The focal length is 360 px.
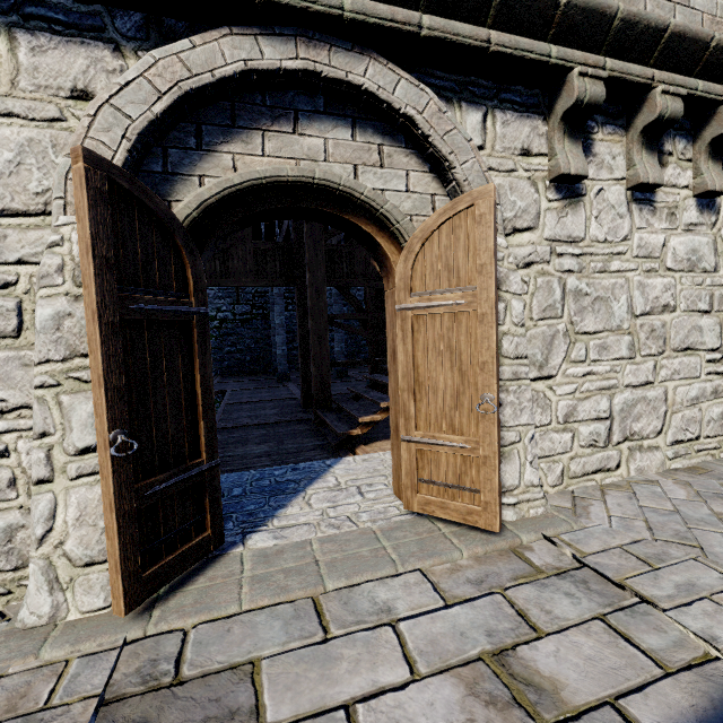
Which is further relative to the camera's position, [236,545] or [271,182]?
[236,545]

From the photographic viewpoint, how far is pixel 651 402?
404 cm

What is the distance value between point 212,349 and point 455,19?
61.7ft

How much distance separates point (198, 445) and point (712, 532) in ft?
13.3

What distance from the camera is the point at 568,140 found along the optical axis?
134 inches

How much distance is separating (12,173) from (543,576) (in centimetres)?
436

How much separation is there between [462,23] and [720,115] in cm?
312

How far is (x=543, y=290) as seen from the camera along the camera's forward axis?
11.6 feet

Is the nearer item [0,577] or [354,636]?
[354,636]

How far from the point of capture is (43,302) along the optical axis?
7.04ft

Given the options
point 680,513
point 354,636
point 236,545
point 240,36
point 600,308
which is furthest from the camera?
point 600,308

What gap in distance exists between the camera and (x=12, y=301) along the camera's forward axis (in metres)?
2.32

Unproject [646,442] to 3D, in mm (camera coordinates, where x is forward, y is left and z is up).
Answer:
(4051, -3196, -905)

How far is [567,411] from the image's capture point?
3.70 metres

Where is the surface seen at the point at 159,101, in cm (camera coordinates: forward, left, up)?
(237, 132, 171)

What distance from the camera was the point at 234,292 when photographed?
770 inches

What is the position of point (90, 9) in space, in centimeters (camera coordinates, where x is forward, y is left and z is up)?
(236, 177, 230)

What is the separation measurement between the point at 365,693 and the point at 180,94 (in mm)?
3661

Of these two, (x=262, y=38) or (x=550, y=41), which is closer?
(x=262, y=38)

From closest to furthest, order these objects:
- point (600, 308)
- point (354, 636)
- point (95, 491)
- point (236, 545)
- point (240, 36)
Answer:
point (354, 636) → point (95, 491) → point (240, 36) → point (236, 545) → point (600, 308)

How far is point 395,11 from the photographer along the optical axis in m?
2.63

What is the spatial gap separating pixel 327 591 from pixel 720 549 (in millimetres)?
2864

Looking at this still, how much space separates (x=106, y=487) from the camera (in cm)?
205
